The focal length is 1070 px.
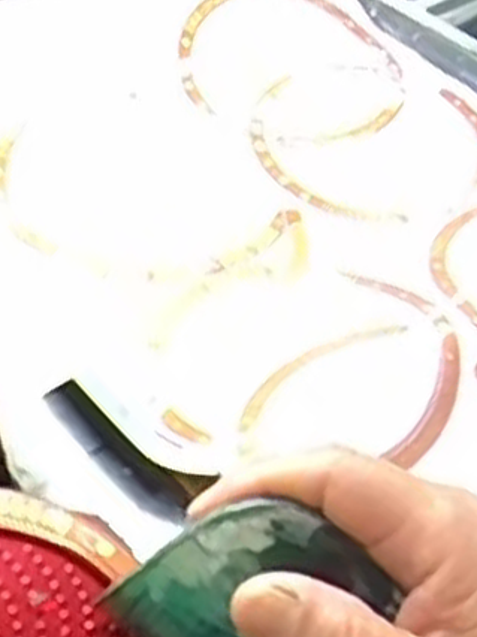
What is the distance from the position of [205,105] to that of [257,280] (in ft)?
0.42

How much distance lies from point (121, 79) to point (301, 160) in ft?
0.38

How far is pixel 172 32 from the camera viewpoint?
2.112ft

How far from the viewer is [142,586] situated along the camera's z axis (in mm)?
279

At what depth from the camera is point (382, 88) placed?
0.66 m

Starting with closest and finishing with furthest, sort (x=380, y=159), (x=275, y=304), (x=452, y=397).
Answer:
(x=452, y=397)
(x=275, y=304)
(x=380, y=159)

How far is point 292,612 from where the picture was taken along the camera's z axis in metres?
0.28

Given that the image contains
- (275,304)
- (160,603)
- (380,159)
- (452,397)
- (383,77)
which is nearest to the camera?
(160,603)

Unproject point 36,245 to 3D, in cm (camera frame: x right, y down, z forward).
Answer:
(-10.3, -3.7, 54.2)

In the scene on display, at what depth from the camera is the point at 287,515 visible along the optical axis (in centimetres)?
29.3

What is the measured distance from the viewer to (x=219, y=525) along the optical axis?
11.27 inches

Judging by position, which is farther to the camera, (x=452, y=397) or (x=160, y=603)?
(x=452, y=397)

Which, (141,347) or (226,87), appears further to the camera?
(226,87)

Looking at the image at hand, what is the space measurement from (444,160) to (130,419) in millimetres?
229

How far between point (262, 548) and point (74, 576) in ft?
0.17

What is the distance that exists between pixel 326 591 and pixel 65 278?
0.30m

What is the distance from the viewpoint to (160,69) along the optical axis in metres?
0.63

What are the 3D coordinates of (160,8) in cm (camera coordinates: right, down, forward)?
(-4.8, -19.2, 65.4)

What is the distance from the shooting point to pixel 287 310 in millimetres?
540

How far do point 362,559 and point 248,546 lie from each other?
3.2cm

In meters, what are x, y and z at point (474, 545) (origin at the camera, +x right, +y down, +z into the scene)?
(0.061, 0.058, 0.282)

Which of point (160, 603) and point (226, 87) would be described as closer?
point (160, 603)

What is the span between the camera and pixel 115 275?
544 millimetres
